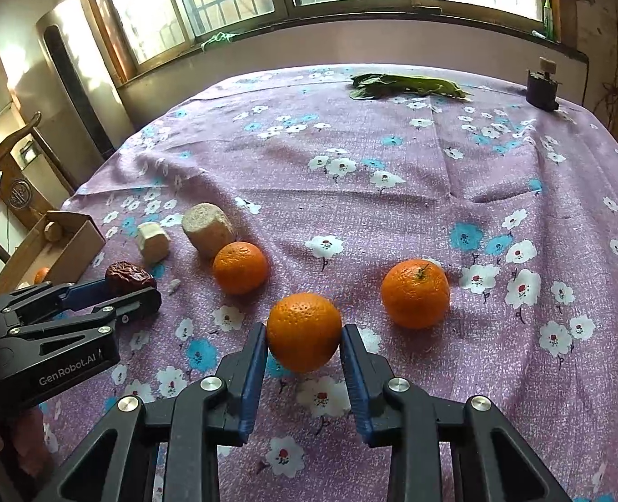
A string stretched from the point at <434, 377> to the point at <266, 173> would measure 22.7 cm.
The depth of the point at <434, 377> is 12.0 cm.
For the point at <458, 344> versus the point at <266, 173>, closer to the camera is the point at <458, 344>.
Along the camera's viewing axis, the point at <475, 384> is 10.1 cm out.
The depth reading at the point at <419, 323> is 12.9 cm.
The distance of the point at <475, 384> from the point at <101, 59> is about 227.6 cm.
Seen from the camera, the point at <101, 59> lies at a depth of 115.5 cm.
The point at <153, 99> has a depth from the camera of 149.9 cm.
